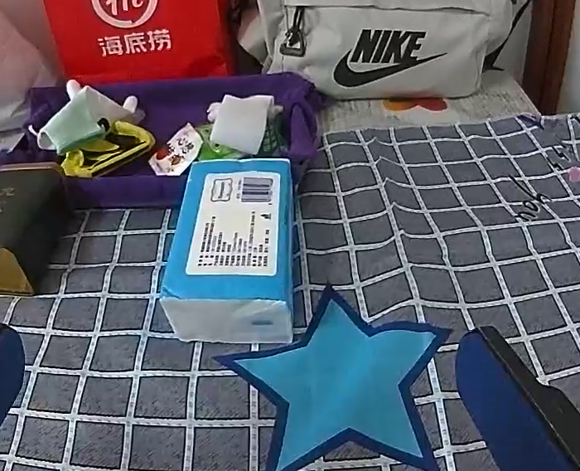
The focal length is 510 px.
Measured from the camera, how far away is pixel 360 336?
1.223ft

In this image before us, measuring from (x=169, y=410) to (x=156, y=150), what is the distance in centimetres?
31.8

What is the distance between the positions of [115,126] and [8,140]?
18.2 centimetres

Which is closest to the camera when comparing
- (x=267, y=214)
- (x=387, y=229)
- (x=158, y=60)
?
(x=267, y=214)

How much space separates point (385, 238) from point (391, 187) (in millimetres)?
69

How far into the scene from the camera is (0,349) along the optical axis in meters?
0.094

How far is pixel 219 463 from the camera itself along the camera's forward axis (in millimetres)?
306

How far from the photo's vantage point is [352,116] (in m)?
0.600

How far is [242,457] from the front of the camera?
0.309 metres

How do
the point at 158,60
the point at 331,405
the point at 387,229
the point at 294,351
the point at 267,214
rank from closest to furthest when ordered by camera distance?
the point at 331,405 < the point at 294,351 < the point at 267,214 < the point at 387,229 < the point at 158,60

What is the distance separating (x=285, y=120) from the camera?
0.562 m

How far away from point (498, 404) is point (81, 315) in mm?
369

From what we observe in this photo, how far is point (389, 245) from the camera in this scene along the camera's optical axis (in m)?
0.429

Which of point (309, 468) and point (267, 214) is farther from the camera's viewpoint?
point (267, 214)

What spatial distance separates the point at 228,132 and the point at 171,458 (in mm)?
310

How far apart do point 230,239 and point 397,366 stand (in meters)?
0.152

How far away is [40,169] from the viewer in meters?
0.443

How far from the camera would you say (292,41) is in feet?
1.944

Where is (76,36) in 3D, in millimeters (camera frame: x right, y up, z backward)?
(-271, 251, -576)

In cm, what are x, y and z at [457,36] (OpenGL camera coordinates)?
(21.2, 24.0, -57.3)

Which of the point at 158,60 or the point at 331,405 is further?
the point at 158,60

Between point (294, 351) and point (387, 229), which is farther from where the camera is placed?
point (387, 229)

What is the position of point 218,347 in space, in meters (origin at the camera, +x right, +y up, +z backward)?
(-0.052, -0.084, -0.372)
